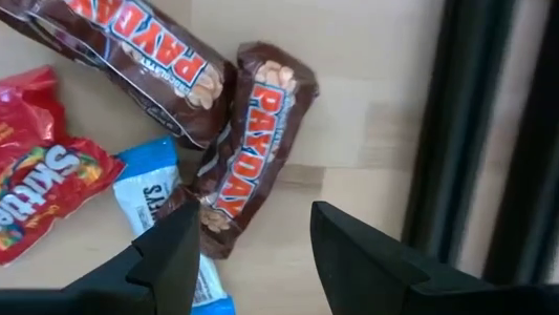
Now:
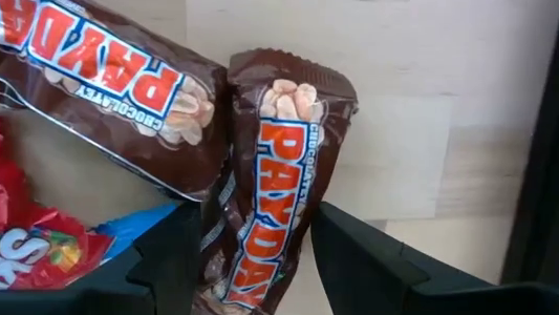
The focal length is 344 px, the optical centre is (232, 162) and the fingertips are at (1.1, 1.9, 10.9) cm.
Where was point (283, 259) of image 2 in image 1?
[259, 183]
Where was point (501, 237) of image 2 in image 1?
[405, 185]
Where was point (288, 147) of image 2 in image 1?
[270, 103]
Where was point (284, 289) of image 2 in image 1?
[257, 208]
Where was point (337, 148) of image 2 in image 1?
[303, 113]
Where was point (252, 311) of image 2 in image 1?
[231, 220]
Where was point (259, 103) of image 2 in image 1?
[255, 72]
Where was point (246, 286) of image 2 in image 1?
[230, 196]
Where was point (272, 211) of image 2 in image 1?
[254, 144]
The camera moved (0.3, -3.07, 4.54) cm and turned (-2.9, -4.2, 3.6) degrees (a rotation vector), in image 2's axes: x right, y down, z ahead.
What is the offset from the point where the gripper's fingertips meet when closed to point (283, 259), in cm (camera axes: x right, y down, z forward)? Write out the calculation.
Match in image 1: (259, 183)
Lens distortion: small
With the camera's turn undone = (259, 183) rotated by (2.9, 4.2, -3.6) degrees = (285, 163)
Disparity in y = 163 - 259 = -96 px
Pixels from centre = 163 - 162 = 1 px
Depth = (focal length · move down - pixels from centre · move ahead) / disparity = (344 · (-3.07) - 1 · 4.54) / (-96) = (-1056.08 - 4.54) / (-96) = -1060.62 / (-96) = 11.0 cm
Right of the camera = (x - centre x) · depth / focal length = (283 - 232) · 11.0 / 344 = 1.6 cm
Down from the camera = (y - centre y) · depth / focal length = (259 - 162) · 11.0 / 344 = 3.1 cm
From the fingertips = (right, down, depth) - fingertips = (1.6, 3.1, 11.0) - (1.1, 1.9, 10.9) = (0.5, 1.2, 0.1) cm
Between the fingers? maybe
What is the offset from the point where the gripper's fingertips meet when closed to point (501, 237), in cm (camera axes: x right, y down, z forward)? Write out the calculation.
Match in image 1: (405, 185)
Lens distortion: small
With the camera's turn undone = (405, 185) rotated by (2.9, 4.2, -3.6) degrees = (438, 156)
Disparity in y = 156 - 237 = -81 px
Pixels from centre = 156 - 162 = -6 px
Depth = (focal length · move down - pixels from centre · move ahead) / disparity = (344 · (-3.07) - (-6) · 4.54) / (-81) = (-1056.08 - (-27.24)) / (-81) = -1028.84 / (-81) = 12.7 cm
Right of the camera ≈ 10.1 cm
Down from the camera ≈ 2.8 cm
From the fingertips = (right, down, depth) - fingertips = (10.1, 2.8, 12.7) - (1.1, 1.9, 10.9) = (9.0, 0.9, 1.8) cm
Between the fingers? no
